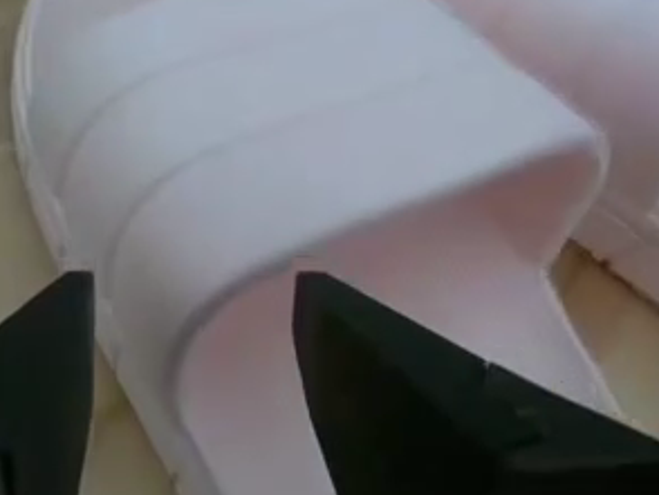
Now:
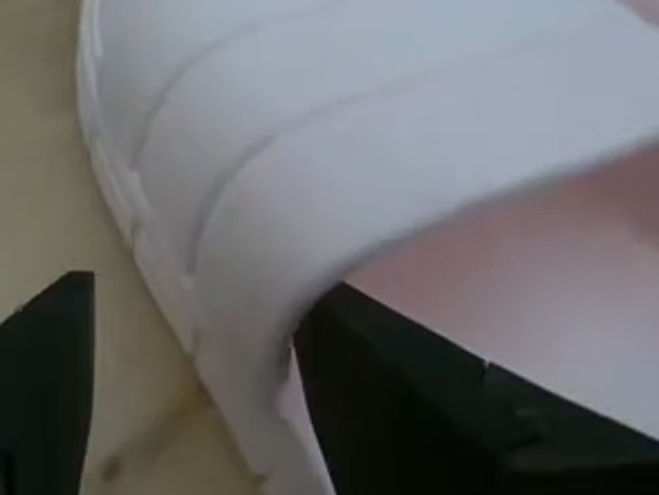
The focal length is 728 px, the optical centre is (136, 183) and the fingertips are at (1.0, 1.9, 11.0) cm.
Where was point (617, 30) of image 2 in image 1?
[476, 72]
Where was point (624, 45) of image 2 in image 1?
[480, 86]
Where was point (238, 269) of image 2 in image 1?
[149, 289]
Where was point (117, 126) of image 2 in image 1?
[44, 159]
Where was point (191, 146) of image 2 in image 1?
[107, 179]
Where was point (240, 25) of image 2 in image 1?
[153, 68]
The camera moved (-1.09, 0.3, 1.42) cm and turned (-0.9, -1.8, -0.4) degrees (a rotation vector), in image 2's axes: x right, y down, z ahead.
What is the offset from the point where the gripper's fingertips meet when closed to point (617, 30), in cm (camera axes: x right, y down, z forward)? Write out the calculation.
Match in image 1: (476, 72)
Lens distortion: small
Without the rotation = (476, 72) rotated by (0.9, 1.8, 0.4) degrees = (506, 61)
Disparity in x = 506 - 617 = -111 px
Pixels from centre = 506 - 136 = 370 px
Depth = (focal length * move right - pixels from centre * move ahead) / disparity = (728 * (-1.09) - 370 * 1.42) / (-111) = (-793.52 - 525.4) / (-111) = -1318.92 / (-111) = 11.9 cm
Right of the camera = (x - centre x) * depth / focal length = (617 - 136) * 11.9 / 728 = 7.9 cm
Down from the camera = (y - centre y) * depth / focal length = (30 - 183) * 11.9 / 728 = -2.5 cm
From the fingertips = (right, down, depth) - fingertips = (7.9, -2.5, 11.9) - (1.0, 1.9, 11.0) = (6.9, -4.4, 0.9) cm
Between the fingers? no
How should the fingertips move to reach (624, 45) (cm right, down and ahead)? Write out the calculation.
Match in image 1: (480, 86)
Lens distortion: small
Without the rotation = (480, 86) rotated by (0.9, 1.8, 0.4) degrees = (510, 75)
Disparity in x = 510 - 624 = -114 px
Pixels from centre = 510 - 136 = 374 px
Depth = (focal length * move right - pixels from centre * move ahead) / disparity = (728 * (-1.09) - 374 * 1.42) / (-114) = (-793.52 - 531.08) / (-114) = -1324.6 / (-114) = 11.6 cm
Right of the camera = (x - centre x) * depth / focal length = (624 - 136) * 11.6 / 728 = 7.8 cm
Down from the camera = (y - centre y) * depth / focal length = (45 - 183) * 11.6 / 728 = -2.2 cm
From the fingertips = (right, down, depth) - fingertips = (7.8, -2.2, 11.6) - (1.0, 1.9, 11.0) = (6.8, -4.1, 0.6) cm
Between the fingers? no
